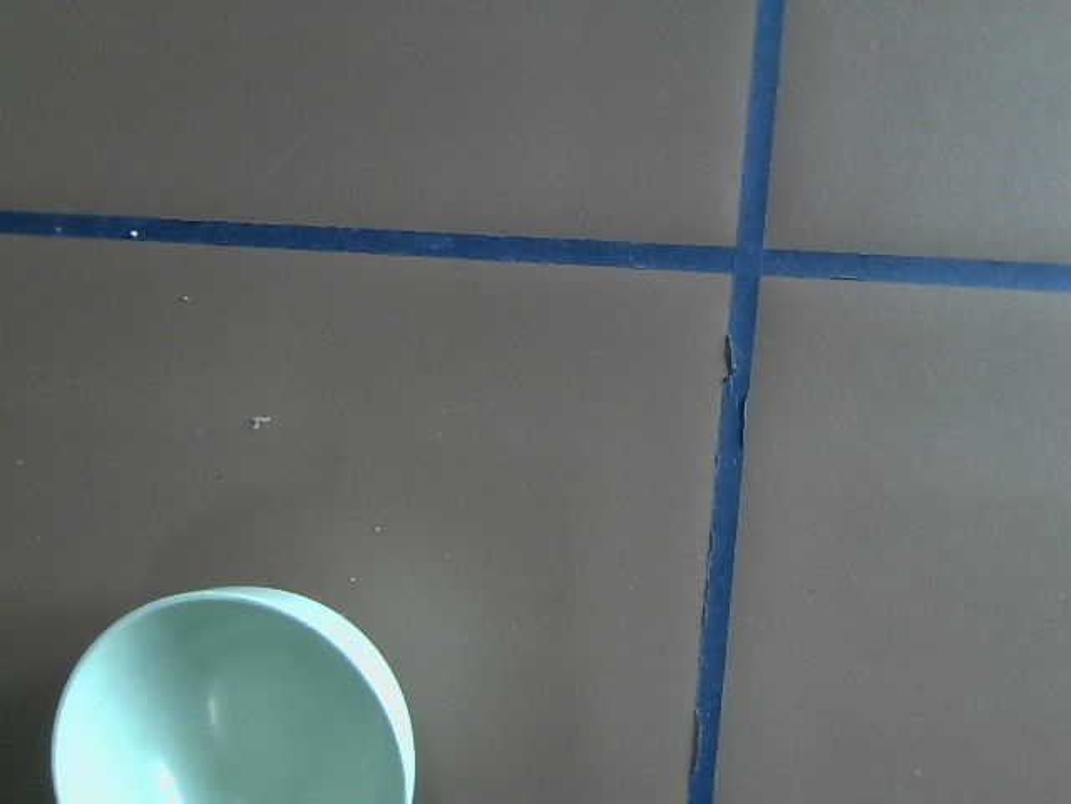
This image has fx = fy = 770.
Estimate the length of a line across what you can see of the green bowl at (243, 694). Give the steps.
True span ≈ 12.2 cm
Opposite edges: (62, 695), (402, 695)
Span in the image = 402 - 62 = 340 px
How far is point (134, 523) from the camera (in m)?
0.336
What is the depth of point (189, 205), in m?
0.324
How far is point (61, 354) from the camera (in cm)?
33.5
